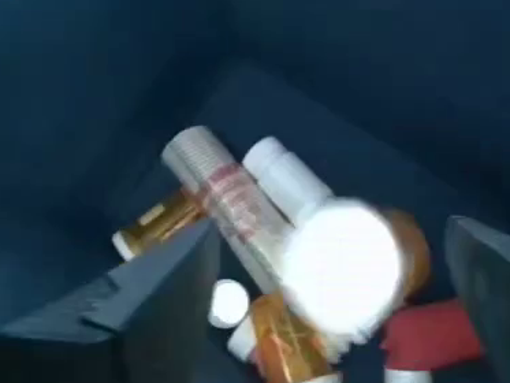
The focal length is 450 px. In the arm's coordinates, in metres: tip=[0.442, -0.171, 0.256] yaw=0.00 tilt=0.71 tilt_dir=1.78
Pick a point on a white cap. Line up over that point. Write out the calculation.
White cap: at (233, 316)
Going straight down, the gripper lands at: (372, 297)
Gap right in the image ≈ -0.098 m
Gap up in the image ≈ -0.015 m
Image right, in the arm's axes = (cos(yaw), sin(yaw)) = (cos(0.00), sin(0.00)) = (1.000, 0.000)
Image up, in the arm's axes = (-sin(yaw), cos(yaw)) = (0.000, 1.000)
Move = gap right * image right + gap up * image up = -0.098 * (1.000, 0.000) + (-0.015) * (0.000, 1.000) = (-0.098, -0.015) m
Goal = tip + move = (0.442, -0.171) + (-0.098, -0.015) = (0.344, -0.186) m
Length of the move = sqrt((-0.098)^2 + (-0.015)^2) = 0.099 m
Lined up to begin with (within 0.02 m)? 0.099 >= 0.02, so no
